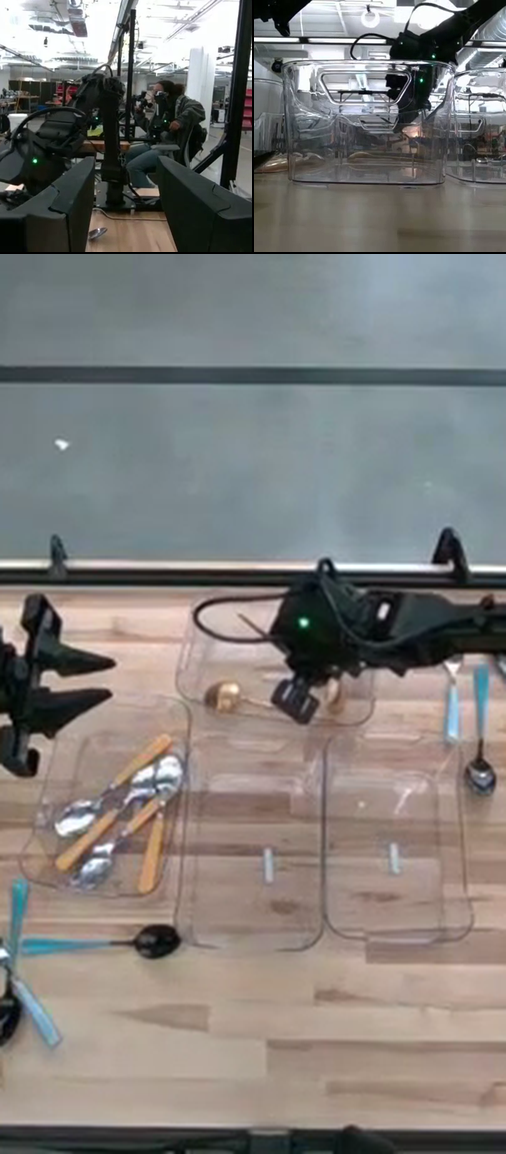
Question: Compare the depth of the point at <193, 149> and the point at <141, 70>. Which is farther?
Answer: The point at <141, 70>, it's more distant.

Question: Checking: how far is the point at <3, 78> from the point at <193, 149>?
Answer: I get 4.84m.

Question: Length of the straight line joining the point at <193, 86> and the point at <177, 13>?
Answer: 1.58m

Question: is the point at <177, 13> behind the point at <193, 86> depth-wise
True or false?
Answer: False

Question: How far into the scene is the point at <3, 78>, counting from the camera?
Answer: Around 5.21m.

